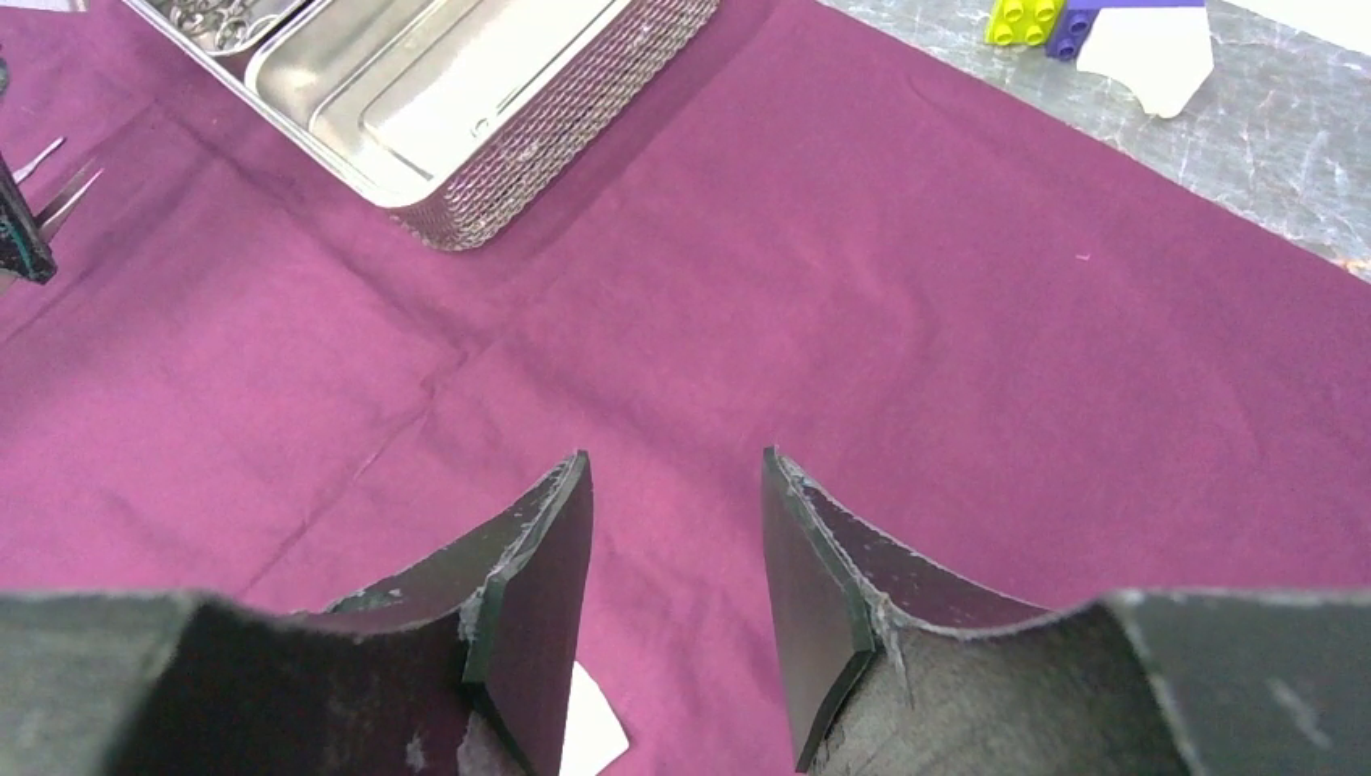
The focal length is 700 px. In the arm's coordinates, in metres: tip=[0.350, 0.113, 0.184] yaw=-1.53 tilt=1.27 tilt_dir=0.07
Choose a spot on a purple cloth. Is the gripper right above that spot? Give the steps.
Purple cloth: pixel (844, 267)
Spot straight below the gripper: (719, 570)
Offset right in the image: about 0.067 m
Offset up in the image: about 0.147 m
Image right, in the arm's axes = (cos(yaw), sin(yaw)) = (cos(-1.53), sin(-1.53)) = (0.041, -0.999)
Image up, in the arm's axes = (-sin(yaw), cos(yaw)) = (0.999, 0.041)
Move = offset right * image right + offset up * image up = 0.067 * (0.041, -0.999) + 0.147 * (0.999, 0.041) = (0.150, -0.061) m
Goal = tip + move = (0.350, 0.113) + (0.150, -0.061) = (0.500, 0.052) m
Distance to move = sqrt(0.150^2 + (-0.061)^2) = 0.162 m
Lined up (within 0.02 m)? 0.162 >= 0.02, so no
